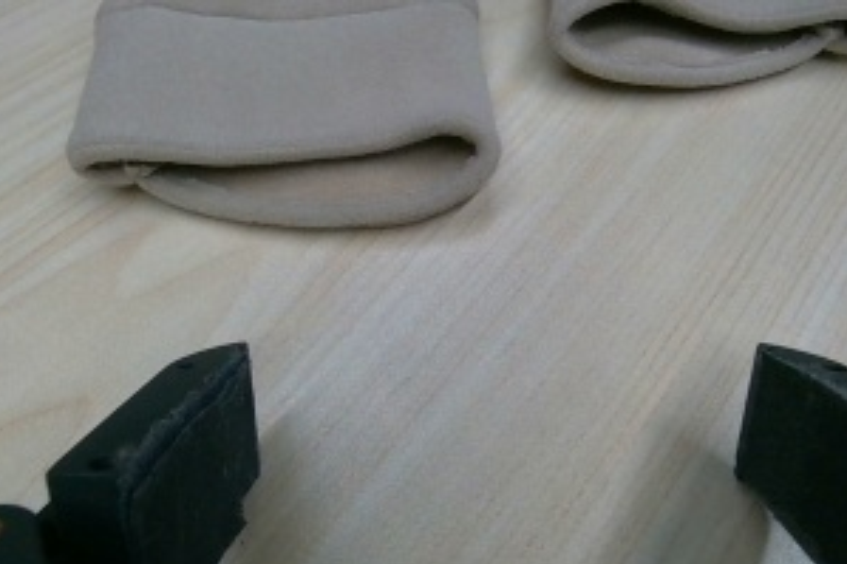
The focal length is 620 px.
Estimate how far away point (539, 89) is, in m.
0.147
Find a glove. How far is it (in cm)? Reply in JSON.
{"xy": [284, 111], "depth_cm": 13.5}
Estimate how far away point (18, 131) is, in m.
0.140
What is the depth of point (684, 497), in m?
0.103
